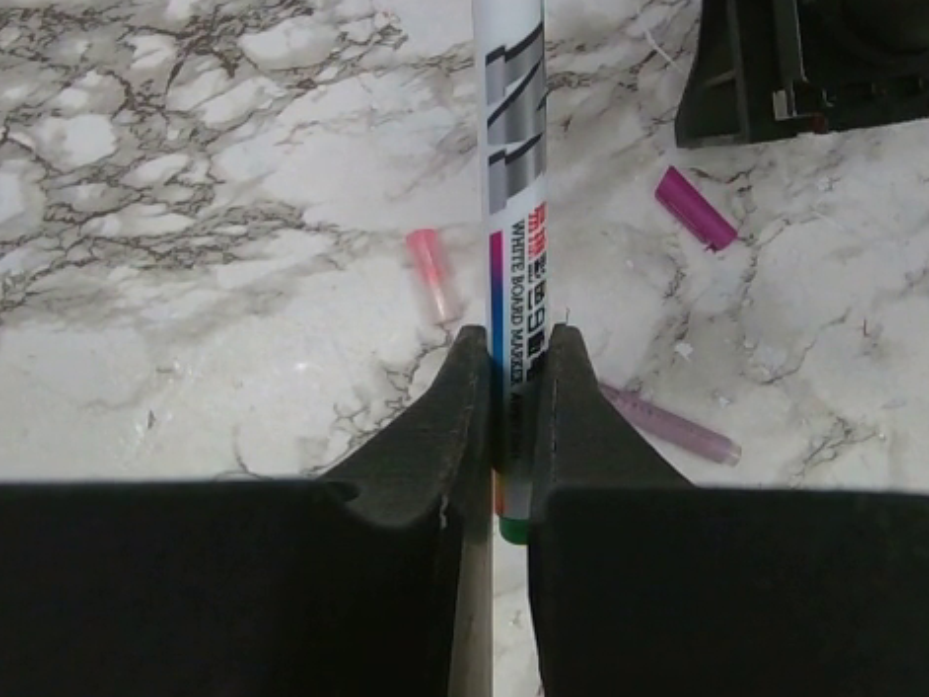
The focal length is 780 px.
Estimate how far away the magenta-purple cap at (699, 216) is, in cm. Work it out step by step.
Physical size ≈ 4.0 cm
Opposite edges: (663, 180), (728, 246)
Size in the image = sqrt((728 - 663)^2 + (246 - 180)^2) = 93 px
Distance = focal length * physical size / size in the image = 780 * 4.0 / 93 = 33.5 cm
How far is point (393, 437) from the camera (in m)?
0.092
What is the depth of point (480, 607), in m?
0.086
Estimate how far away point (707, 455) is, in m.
0.325
